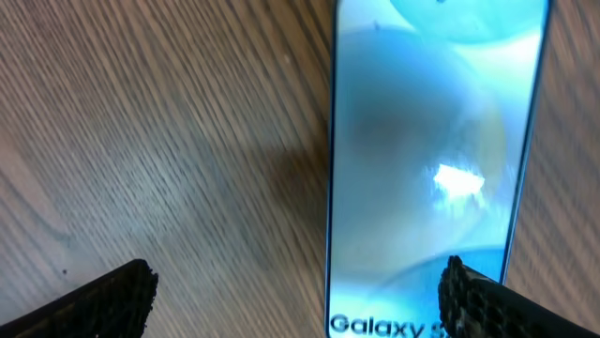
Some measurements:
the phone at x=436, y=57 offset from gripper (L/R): 5.1 centimeters right
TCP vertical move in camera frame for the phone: up
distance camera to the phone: 11.2 centimeters
